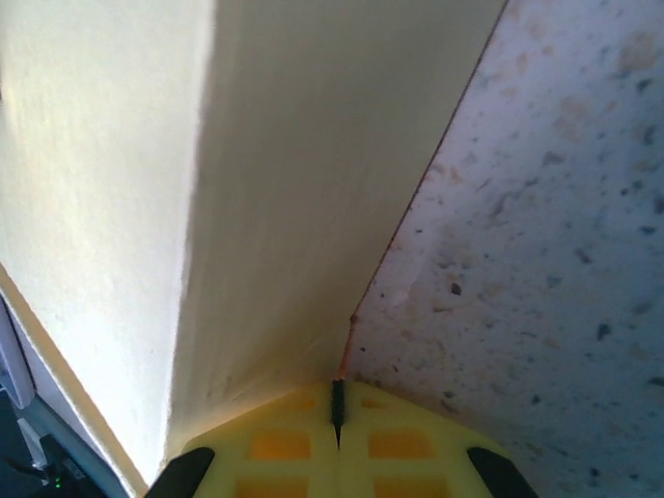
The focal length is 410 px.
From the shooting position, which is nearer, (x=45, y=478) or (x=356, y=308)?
(x=356, y=308)

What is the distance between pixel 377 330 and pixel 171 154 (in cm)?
5.7

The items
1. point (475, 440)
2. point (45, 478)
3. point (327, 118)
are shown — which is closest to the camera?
point (327, 118)

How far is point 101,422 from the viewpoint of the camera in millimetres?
92

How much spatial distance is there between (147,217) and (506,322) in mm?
55

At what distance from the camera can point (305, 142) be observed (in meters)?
0.044

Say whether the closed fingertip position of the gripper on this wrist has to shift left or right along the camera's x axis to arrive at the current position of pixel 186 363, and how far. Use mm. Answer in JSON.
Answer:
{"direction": "left", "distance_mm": 21}

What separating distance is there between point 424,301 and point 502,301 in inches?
0.56

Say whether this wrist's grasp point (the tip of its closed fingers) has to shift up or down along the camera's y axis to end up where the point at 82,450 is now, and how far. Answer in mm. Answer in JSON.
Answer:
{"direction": "down", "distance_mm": 140}

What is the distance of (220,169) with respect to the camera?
39mm

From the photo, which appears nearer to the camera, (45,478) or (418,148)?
(418,148)

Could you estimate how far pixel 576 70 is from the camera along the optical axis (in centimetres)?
5.0

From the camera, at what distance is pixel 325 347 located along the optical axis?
8.3cm

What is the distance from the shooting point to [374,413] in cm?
7.4

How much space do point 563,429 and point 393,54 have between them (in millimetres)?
62

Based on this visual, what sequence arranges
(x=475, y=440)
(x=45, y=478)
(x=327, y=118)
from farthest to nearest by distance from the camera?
(x=45, y=478)
(x=475, y=440)
(x=327, y=118)

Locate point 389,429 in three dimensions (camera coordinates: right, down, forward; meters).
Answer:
(0.010, 0.031, 0.070)

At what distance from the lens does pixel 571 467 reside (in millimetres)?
65

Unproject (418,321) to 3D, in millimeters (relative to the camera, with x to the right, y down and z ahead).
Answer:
(16, 13, 77)

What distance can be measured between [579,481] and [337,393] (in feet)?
0.143

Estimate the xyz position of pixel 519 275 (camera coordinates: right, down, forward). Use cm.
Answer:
(2.8, 0.3, 6.2)

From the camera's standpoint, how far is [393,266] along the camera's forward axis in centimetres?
7.7

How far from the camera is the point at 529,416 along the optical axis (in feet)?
0.221

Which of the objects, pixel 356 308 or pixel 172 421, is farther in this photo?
pixel 356 308

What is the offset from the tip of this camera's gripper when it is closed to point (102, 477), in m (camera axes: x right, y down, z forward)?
(-0.194, 0.153, 0.242)

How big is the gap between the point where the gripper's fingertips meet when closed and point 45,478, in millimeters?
426

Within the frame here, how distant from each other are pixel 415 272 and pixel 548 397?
29 mm
